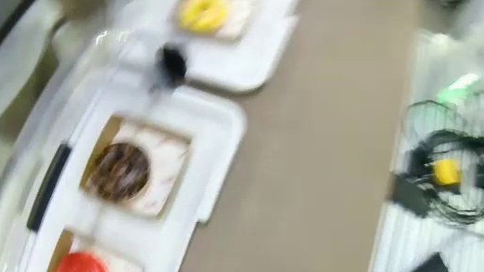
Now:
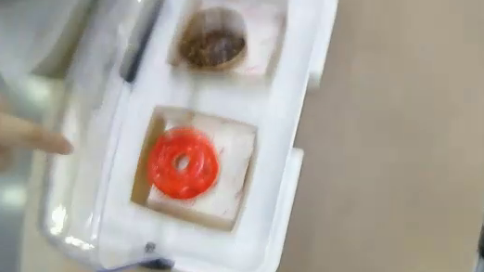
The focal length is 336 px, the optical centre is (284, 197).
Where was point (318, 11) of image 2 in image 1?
[215, 158]
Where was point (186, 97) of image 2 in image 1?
[91, 224]
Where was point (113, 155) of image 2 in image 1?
[27, 259]
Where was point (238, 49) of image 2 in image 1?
[140, 186]
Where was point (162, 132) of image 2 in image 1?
[68, 251]
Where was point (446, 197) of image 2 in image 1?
out of view
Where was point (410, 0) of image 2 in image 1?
[305, 149]
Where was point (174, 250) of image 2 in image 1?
out of view
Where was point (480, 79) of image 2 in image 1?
[360, 229]
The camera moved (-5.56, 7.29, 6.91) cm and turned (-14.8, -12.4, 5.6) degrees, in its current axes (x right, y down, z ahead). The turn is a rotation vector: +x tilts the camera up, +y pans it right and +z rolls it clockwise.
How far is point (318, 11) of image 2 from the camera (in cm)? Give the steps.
Match in image 1: (215, 158)
Lens distortion: too large to triangulate
Depth by eye ≈ 41.0 cm
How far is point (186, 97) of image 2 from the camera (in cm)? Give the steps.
Match in image 1: (91, 224)
Lens distortion: too large to triangulate
Depth by eye ≈ 42.6 cm
